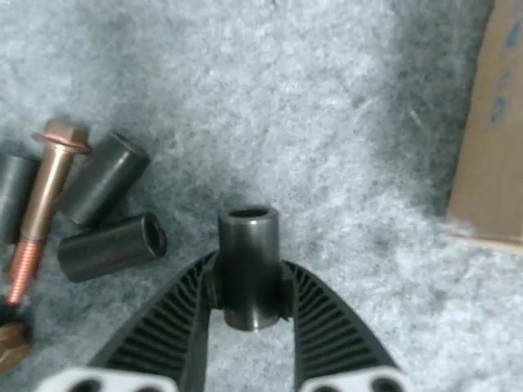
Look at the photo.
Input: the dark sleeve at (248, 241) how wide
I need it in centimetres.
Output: ~2.1 centimetres
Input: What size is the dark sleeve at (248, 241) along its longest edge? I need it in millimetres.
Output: ~42 millimetres
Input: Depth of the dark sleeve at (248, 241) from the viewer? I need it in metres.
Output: ~0.108 metres
